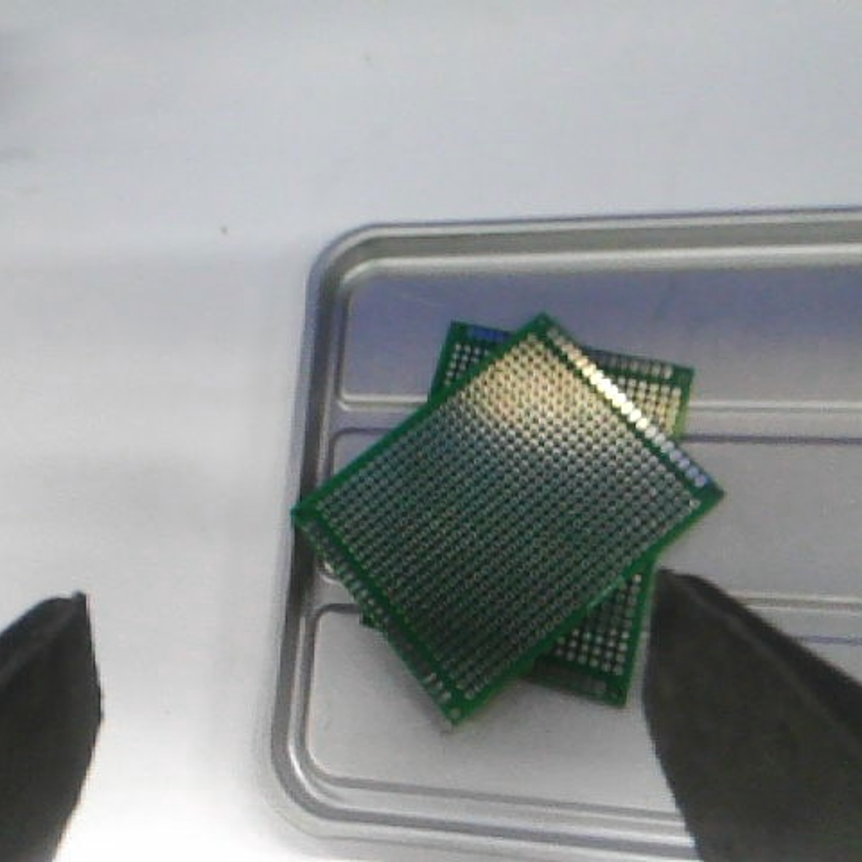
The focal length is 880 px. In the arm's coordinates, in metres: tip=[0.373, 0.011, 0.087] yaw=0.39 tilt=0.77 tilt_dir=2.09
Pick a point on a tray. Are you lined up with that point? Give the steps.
Tray: pixel (800, 313)
Where the gripper would land if it went straight down: (426, 708)
Gap right in the image ≈ 0.096 m
Gap up in the image ≈ 0.090 m
Image right, in the arm's axes = (cos(yaw), sin(yaw)) = (cos(0.39), sin(0.39)) = (0.925, 0.380)
Image up, in the arm's axes = (-sin(yaw), cos(yaw)) = (-0.380, 0.925)
Move = gap right * image right + gap up * image up = 0.096 * (0.925, 0.380) + 0.090 * (-0.380, 0.925) = (0.055, 0.120) m
New position = tip + move = (0.373, 0.011) + (0.055, 0.120) = (0.428, 0.131) m
Distance to move = sqrt(0.055^2 + 0.120^2) = 0.132 m
Lined up (within 0.02 m)? 0.132 >= 0.02, so no
